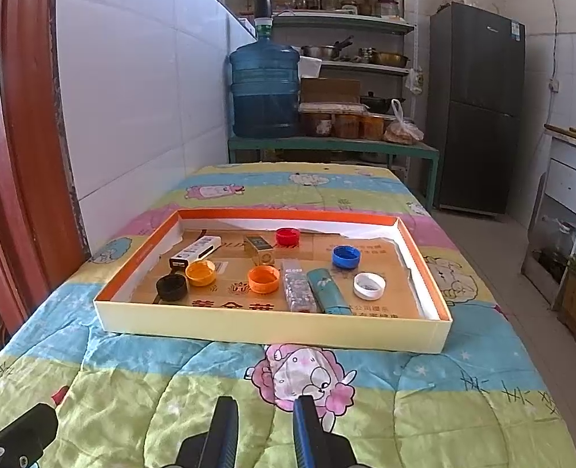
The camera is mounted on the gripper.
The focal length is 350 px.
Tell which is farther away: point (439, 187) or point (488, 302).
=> point (439, 187)
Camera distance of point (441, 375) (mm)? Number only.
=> 236
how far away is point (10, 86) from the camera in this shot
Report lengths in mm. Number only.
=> 269
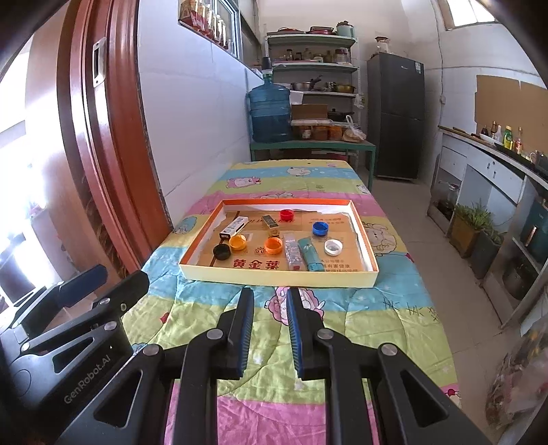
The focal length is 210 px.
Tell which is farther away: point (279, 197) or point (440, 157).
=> point (440, 157)
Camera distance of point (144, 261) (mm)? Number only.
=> 426
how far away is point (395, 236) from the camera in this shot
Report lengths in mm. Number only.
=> 380
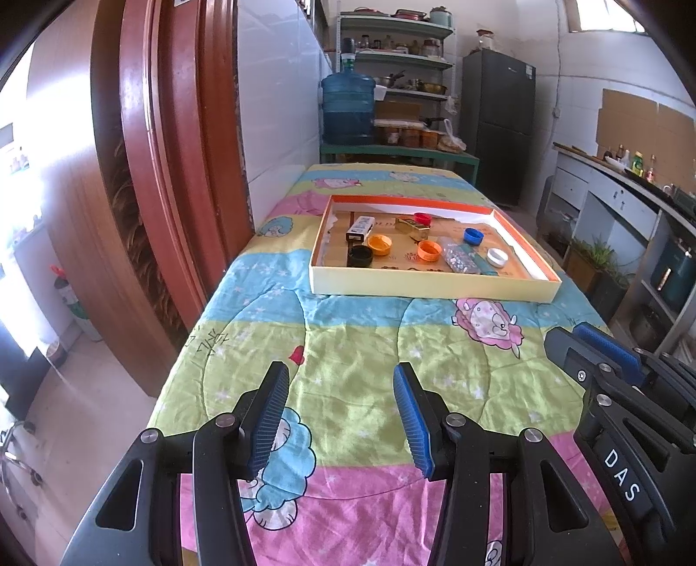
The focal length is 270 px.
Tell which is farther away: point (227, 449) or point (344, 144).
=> point (344, 144)
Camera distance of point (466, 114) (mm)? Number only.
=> 1760
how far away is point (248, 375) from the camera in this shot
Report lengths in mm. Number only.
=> 197
